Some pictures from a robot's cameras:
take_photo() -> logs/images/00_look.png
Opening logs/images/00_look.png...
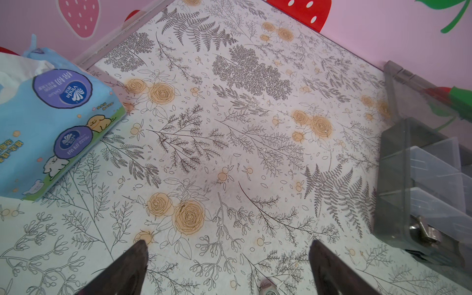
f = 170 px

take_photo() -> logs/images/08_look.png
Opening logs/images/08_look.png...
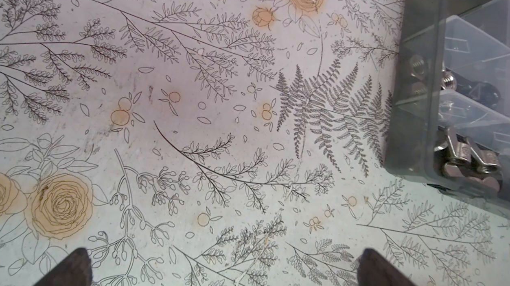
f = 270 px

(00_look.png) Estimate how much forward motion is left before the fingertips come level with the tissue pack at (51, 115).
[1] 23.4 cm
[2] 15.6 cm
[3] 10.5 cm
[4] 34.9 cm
3
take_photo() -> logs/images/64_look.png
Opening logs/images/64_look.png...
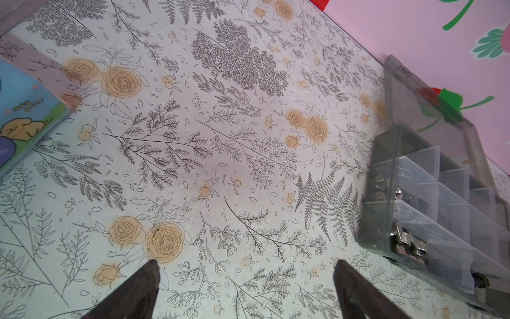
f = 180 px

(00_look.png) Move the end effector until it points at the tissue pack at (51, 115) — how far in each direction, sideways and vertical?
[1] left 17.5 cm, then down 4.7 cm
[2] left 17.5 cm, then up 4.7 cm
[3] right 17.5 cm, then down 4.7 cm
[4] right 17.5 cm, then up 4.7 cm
2
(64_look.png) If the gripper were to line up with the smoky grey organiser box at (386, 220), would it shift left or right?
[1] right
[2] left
1
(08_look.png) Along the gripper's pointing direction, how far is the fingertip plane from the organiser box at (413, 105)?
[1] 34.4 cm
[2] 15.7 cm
2
